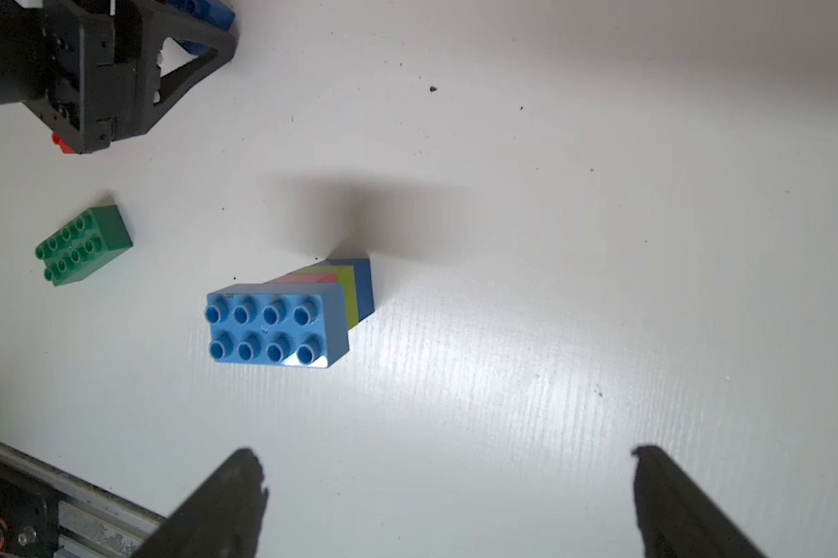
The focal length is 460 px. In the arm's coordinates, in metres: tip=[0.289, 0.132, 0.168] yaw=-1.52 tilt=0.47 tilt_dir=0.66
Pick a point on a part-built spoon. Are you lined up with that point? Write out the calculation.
Part-built spoon: at (284, 316)
Spot straight below the gripper: (524, 295)
Offset right in the picture ≈ -0.098 m
Offset up in the picture ≈ 0.000 m
Picture right, in the arm's axes = (cos(yaw), sin(yaw)) = (cos(-1.52), sin(-1.52)) = (0.051, -0.999)
Picture up, in the arm's axes = (-sin(yaw), cos(yaw)) = (0.999, 0.051)
Move = offset right × picture right + offset up × picture up = -0.098 × (0.051, -0.999) + 0.000 × (0.999, 0.051) = (-0.005, 0.098) m
New position = tip + move = (0.289, 0.132) + (-0.005, 0.098) = (0.284, 0.230) m
Distance to move = √((-0.005)² + 0.098²) = 0.098 m
Lined up (within 0.02 m)? 0.098 ≥ 0.02, so no
